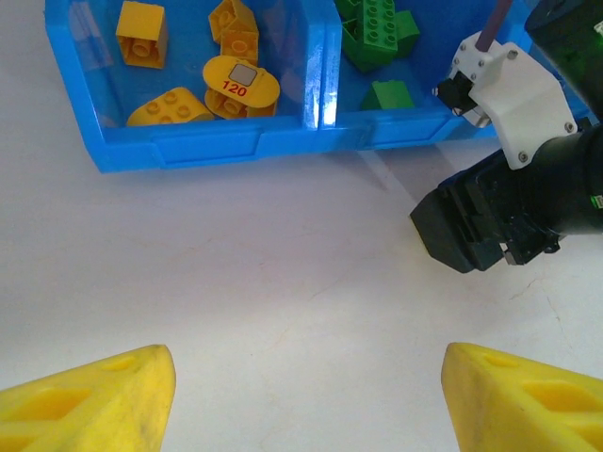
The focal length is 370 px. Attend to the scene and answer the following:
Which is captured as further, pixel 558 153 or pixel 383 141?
pixel 383 141

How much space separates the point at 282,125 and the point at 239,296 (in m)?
0.123

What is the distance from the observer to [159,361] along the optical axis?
0.086m

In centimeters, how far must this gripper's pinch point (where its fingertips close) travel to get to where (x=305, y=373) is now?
17.2

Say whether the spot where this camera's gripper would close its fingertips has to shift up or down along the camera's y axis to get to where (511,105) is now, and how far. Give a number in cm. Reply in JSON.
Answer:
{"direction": "up", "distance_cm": 10.1}

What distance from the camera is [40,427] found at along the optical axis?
0.059 meters

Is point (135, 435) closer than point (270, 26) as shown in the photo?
Yes

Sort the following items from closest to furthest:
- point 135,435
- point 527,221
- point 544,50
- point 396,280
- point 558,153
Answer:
1. point 135,435
2. point 544,50
3. point 558,153
4. point 527,221
5. point 396,280

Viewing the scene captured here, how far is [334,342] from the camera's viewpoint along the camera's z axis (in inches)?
10.40

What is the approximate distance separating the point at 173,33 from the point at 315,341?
0.980 feet

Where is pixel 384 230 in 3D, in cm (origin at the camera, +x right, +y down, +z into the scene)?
(6.8, 0.4, 30.6)

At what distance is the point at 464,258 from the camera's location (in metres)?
0.241

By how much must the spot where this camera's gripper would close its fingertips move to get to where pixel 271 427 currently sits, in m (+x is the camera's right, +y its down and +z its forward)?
(-0.021, 0.095, 0.143)

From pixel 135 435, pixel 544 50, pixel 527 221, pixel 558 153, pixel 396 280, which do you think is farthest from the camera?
pixel 396 280

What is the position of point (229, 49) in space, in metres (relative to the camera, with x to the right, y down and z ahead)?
(-0.064, -0.156, 0.326)

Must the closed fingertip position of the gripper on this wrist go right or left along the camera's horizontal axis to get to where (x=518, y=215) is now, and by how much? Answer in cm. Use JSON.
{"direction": "right", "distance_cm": 12.2}

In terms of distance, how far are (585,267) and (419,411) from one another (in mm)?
209

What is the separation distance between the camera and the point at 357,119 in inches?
10.70

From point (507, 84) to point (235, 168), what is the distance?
0.198 meters

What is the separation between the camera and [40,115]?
288mm

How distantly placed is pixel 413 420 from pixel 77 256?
0.258 meters

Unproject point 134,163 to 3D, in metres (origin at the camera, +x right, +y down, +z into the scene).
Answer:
(-0.113, -0.042, 0.249)

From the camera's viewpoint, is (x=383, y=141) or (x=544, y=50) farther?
(x=383, y=141)

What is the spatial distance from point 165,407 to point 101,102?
20.7 centimetres

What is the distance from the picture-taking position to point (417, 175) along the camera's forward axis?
0.333 meters

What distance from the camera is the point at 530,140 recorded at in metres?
0.204

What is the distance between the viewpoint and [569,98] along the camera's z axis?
0.260m
